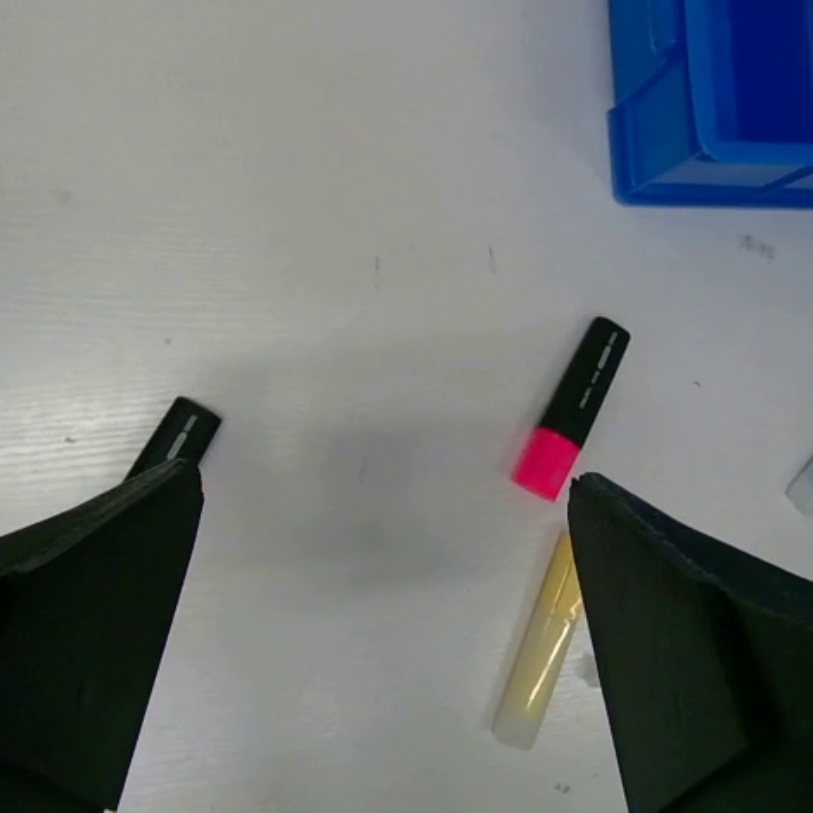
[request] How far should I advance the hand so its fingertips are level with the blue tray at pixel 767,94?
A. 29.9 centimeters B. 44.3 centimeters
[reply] A. 29.9 centimeters
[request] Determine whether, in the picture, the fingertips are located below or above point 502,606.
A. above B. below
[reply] A. above
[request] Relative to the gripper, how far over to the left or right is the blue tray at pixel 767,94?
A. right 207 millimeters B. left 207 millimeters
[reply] A. right 207 millimeters
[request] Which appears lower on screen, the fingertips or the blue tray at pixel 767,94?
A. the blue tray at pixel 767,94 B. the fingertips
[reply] B. the fingertips
